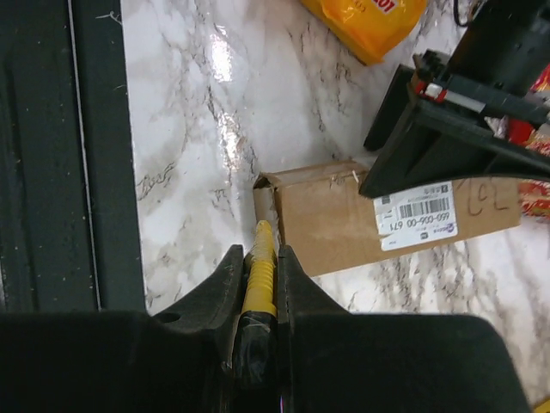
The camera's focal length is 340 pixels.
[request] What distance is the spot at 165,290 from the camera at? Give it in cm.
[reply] 28.9 centimetres.
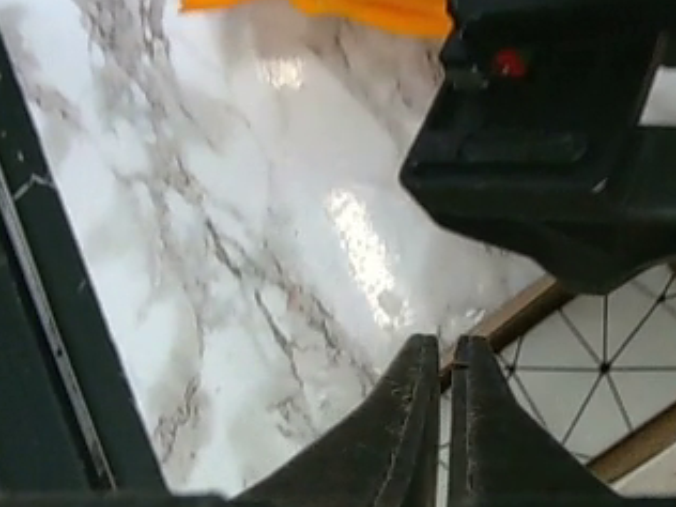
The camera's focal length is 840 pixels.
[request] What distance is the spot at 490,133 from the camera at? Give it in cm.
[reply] 17.1 centimetres.
